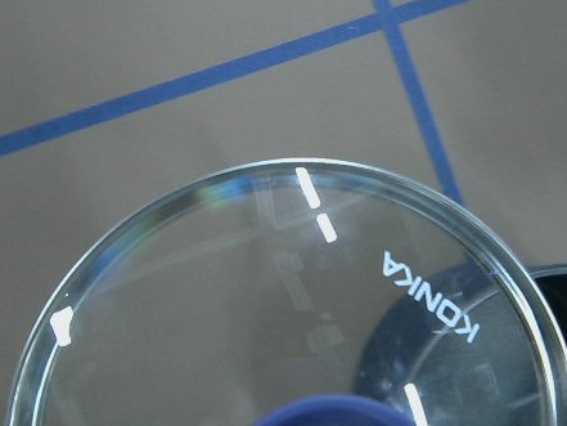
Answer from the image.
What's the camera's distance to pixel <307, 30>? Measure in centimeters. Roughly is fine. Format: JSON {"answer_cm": 34}
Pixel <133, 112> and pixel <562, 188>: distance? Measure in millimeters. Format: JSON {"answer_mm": 254}
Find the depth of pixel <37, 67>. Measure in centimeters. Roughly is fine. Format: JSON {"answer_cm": 32}
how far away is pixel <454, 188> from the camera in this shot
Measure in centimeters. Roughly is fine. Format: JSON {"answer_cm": 35}
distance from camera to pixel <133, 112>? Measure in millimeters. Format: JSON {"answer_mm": 326}
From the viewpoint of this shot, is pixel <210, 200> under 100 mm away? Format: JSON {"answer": false}
